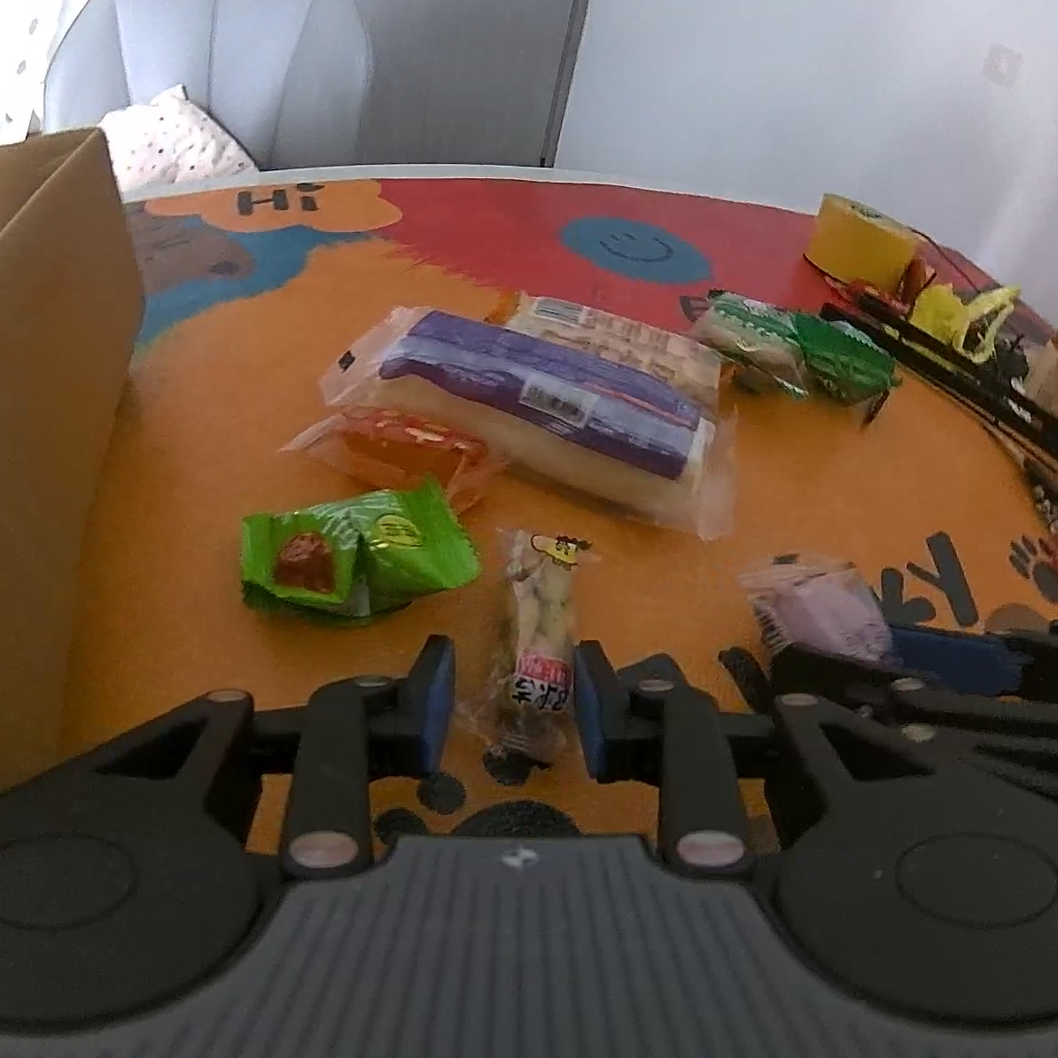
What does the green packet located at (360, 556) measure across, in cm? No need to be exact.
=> Looks like 3 centimeters.
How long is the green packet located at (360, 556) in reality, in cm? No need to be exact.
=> I'd guess 6 centimeters.
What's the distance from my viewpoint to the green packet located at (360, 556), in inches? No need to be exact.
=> Close to 6 inches.
